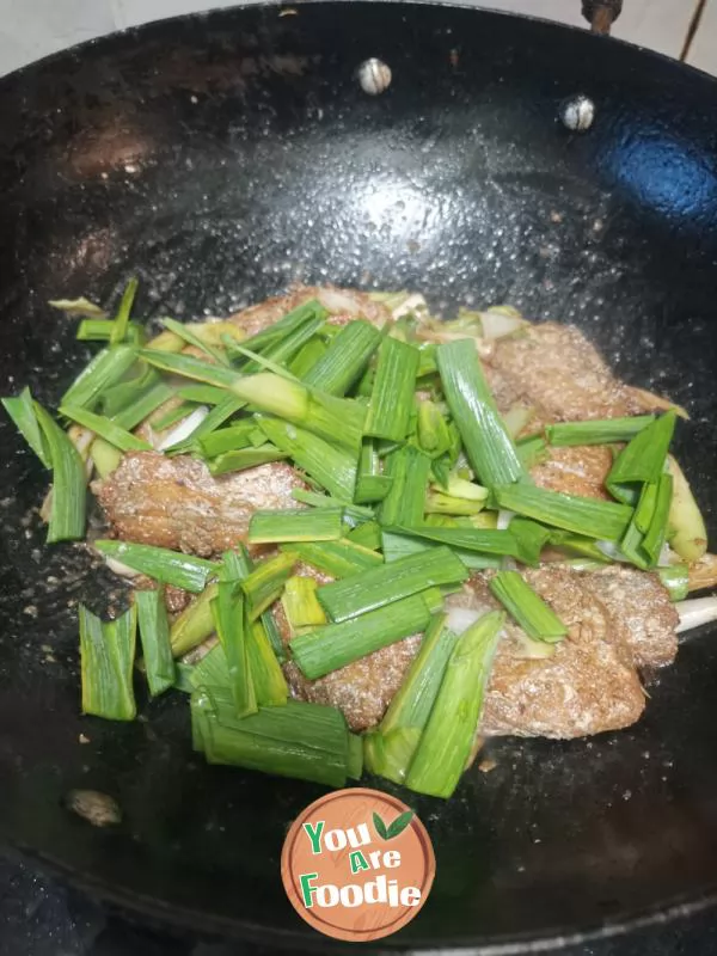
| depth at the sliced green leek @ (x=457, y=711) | 34 cm |
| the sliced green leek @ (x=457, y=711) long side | 6 cm |
